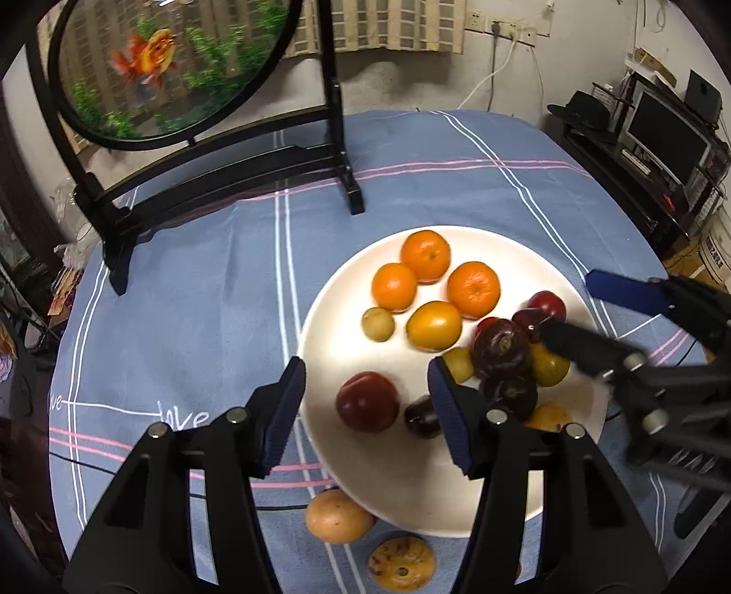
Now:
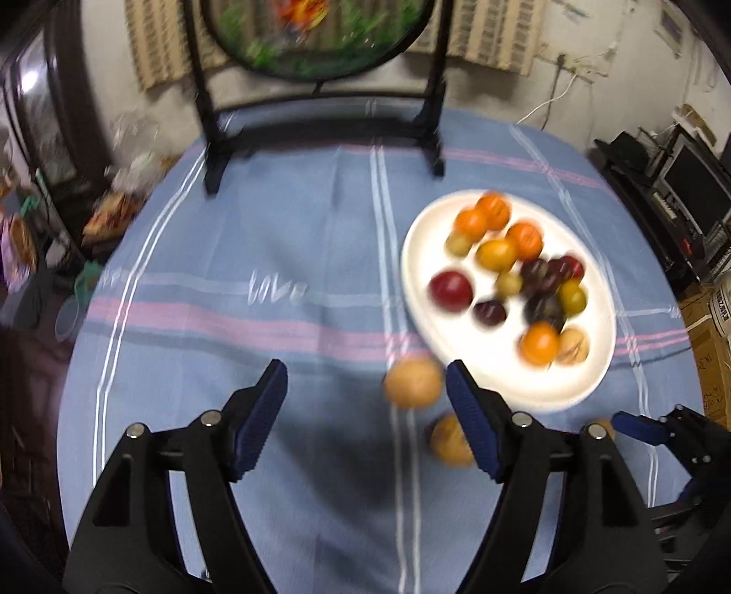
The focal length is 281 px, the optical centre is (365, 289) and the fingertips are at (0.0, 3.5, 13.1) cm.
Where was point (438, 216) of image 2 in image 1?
[349, 283]
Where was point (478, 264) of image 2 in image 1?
[409, 342]
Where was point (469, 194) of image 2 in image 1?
[392, 235]
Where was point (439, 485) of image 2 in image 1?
out of view
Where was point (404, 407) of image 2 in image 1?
[337, 543]
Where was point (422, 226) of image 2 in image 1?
[327, 304]
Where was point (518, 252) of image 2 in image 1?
[464, 315]
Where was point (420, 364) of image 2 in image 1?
[337, 502]
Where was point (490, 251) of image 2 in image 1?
[424, 325]
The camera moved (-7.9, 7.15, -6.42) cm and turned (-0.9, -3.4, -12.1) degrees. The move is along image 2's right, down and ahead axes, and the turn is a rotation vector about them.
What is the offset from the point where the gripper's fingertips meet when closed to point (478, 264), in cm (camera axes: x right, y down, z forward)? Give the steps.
Match in image 1: (409, 342)
Lens distortion: small
With the camera's turn undone = (409, 342) rotated by (0.9, 3.4, 12.1) degrees = (414, 348)
Shift in y = 348 − 264 = 84 px
Pixels from centre = 348 − 289 = 59 px
Depth = (focal length × move down − pixels from centre × move ahead) ÷ shift = (281 × 7.15 − 59 × (-6.42)) ÷ 84 = (2009.15 − (-378.78)) ÷ 84 = 2387.93 ÷ 84 = 28.4 cm
Right of the camera ≈ 12.2 cm
Down from the camera ≈ -2.7 cm
Offset = (right, down, depth) − fingertips = (12.2, -2.7, 28.4) − (0.0, 3.5, 13.1) = (12.2, -6.2, 15.3) cm
Between the fingers? no
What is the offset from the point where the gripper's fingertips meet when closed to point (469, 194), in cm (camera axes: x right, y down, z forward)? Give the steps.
Match in image 1: (392, 235)
Lens distortion: too large to triangulate
Estimated depth ≈ 30.2 cm
Right of the camera ≈ 12.3 cm
Down from the camera ≈ -11.2 cm
Offset = (right, down, depth) − fingertips = (12.3, -11.2, 30.2) − (0.0, 3.5, 13.1) = (12.3, -14.7, 17.1) cm
Between the fingers? no
